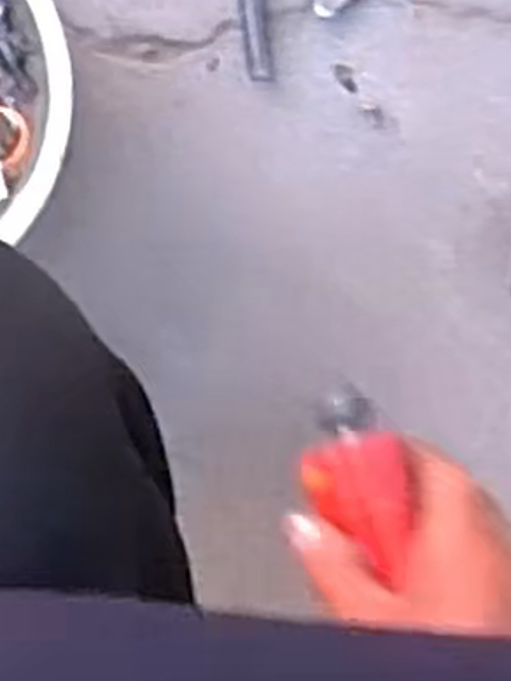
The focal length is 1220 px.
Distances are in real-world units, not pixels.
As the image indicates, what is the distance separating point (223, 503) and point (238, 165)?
0.533ft

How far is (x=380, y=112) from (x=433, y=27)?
0.156ft

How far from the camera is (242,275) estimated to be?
595 mm

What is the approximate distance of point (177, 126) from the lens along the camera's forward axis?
58.0 cm

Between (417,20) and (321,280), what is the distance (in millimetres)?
132

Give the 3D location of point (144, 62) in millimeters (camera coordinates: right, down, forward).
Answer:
(-53, -133, 572)

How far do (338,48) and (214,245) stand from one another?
0.368 feet

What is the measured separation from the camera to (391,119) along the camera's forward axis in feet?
1.90

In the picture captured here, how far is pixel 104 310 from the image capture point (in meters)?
0.59

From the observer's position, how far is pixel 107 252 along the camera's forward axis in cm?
59.0

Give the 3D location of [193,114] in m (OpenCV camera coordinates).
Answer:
(-0.030, -0.108, 0.579)

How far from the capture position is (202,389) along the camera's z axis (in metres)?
0.60

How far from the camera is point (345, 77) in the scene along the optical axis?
572 millimetres

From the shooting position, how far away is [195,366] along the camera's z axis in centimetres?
60.2

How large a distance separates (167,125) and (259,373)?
0.13 m

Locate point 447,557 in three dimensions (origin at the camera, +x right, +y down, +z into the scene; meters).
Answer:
(0.072, 0.081, 0.490)

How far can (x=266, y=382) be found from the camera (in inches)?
23.72
